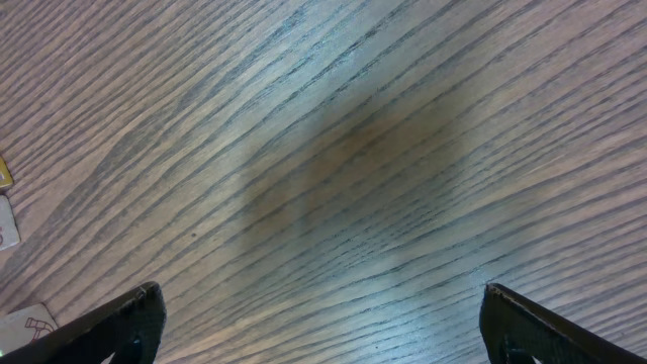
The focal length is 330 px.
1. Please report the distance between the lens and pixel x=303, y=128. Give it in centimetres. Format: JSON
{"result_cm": 15.7}
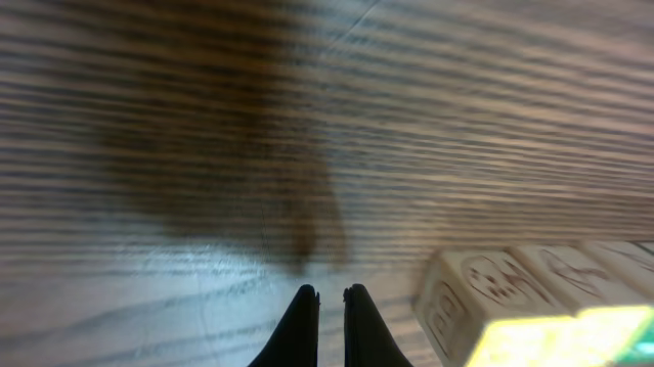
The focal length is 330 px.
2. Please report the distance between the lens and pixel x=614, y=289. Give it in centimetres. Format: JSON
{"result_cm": 10.3}
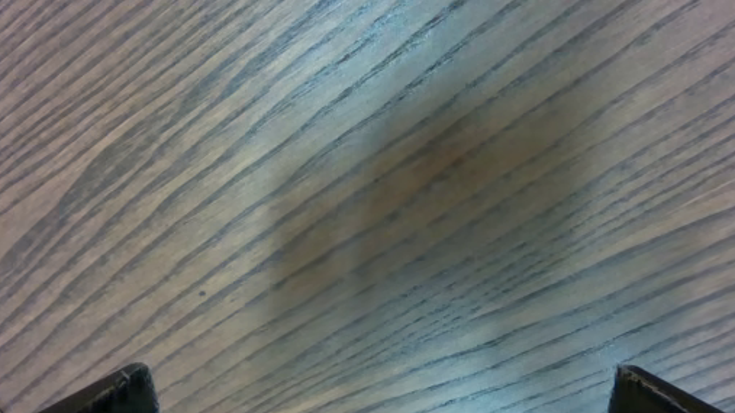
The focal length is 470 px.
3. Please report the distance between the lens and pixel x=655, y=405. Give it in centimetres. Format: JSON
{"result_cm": 7.7}
